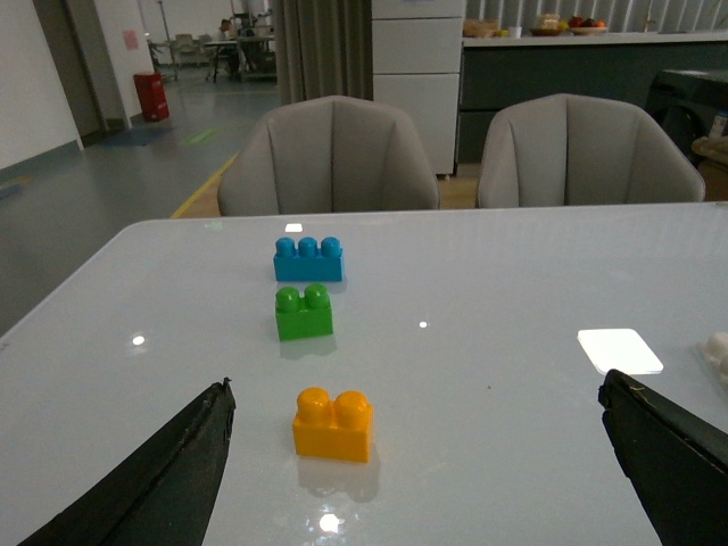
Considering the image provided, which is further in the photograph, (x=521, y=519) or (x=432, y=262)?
(x=432, y=262)

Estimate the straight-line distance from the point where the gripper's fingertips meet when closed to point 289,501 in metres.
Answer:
0.304

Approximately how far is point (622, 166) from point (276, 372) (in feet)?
2.997

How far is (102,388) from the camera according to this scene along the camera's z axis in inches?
18.85

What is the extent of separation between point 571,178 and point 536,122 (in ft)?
0.492

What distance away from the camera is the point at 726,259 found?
68.4cm

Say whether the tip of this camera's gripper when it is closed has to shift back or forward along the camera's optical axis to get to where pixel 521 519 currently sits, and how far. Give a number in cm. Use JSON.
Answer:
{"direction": "forward", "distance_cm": 23.6}

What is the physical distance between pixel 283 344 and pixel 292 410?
107 millimetres

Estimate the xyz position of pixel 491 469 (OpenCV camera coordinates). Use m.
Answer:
(0.107, 0.158, 0.375)

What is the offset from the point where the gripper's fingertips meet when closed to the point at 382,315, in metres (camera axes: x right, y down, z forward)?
(0.015, 0.024, 0.473)

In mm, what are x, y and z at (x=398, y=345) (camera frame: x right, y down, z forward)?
(40, 75, 521)

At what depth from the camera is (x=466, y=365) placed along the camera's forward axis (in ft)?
1.604

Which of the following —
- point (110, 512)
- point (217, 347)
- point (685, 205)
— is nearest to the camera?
point (110, 512)

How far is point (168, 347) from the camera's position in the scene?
0.533 meters

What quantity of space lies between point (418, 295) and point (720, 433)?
0.540 m

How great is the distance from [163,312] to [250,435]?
267mm

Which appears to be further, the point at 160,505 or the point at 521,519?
the point at 521,519

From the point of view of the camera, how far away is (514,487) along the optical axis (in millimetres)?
361

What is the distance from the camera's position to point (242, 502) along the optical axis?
0.356m

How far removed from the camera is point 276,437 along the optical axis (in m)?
0.409

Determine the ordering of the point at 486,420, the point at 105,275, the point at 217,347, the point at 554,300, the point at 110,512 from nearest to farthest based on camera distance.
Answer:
the point at 110,512 → the point at 486,420 → the point at 217,347 → the point at 554,300 → the point at 105,275

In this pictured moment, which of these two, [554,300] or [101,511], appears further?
[554,300]

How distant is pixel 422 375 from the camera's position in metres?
0.476

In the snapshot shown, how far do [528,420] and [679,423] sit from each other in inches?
14.59

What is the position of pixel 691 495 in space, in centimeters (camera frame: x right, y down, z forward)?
(5.5, 3.6, 7.6)

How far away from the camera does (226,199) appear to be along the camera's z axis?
3.189ft

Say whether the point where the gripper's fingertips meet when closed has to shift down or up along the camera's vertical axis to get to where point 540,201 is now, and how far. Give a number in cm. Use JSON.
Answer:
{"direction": "up", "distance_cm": 19.7}
